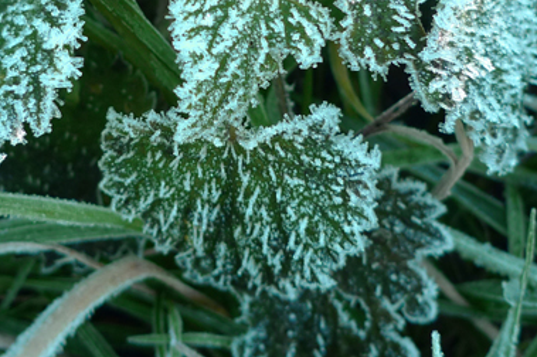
### What's the biggest dimension of the nettle leaf at pixel (245, 196) (centimetres)? A rough figure will do. Tell me briefly.
It measures roughly 4cm.

### If I'm looking through this camera, how far away is the nettle plant at pixel (227, 6) (centimetres)? A rough figure will do. Tell me briefly.
Roughly 17cm from the viewpoint.

